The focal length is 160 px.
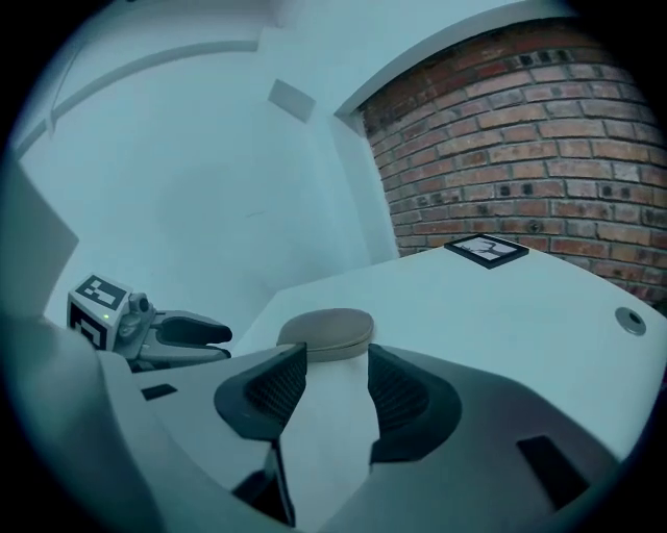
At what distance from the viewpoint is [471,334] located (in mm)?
169

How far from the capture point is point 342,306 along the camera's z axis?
0.36m

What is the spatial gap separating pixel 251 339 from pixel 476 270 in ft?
1.84

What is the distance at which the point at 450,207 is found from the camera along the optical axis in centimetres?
51.2

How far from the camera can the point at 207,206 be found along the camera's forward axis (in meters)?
0.48

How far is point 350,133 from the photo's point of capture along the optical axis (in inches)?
24.29

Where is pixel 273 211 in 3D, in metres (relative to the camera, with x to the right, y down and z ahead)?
(-0.255, -0.222, 0.614)

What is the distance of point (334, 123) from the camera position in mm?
571

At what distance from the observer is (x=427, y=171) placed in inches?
20.45

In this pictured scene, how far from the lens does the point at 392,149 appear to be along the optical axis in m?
0.59

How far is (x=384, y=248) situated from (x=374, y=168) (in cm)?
40.8

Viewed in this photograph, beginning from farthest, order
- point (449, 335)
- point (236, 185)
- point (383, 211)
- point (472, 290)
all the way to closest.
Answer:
point (383, 211) → point (236, 185) → point (472, 290) → point (449, 335)

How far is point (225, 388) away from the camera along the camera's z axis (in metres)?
0.04

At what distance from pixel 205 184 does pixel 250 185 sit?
0.18m

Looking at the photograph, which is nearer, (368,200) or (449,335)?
(449,335)

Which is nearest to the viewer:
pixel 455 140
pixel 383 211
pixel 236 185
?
pixel 455 140

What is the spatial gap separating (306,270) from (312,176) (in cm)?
44.8

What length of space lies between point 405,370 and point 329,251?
718 mm

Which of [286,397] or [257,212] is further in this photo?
[257,212]

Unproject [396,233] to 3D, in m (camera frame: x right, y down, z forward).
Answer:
(0.322, -0.162, 0.780)

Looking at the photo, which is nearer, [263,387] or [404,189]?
[263,387]

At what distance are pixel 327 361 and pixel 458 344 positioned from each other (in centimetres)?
19.1

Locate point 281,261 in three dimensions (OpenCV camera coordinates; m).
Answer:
(-0.225, -0.013, 0.650)
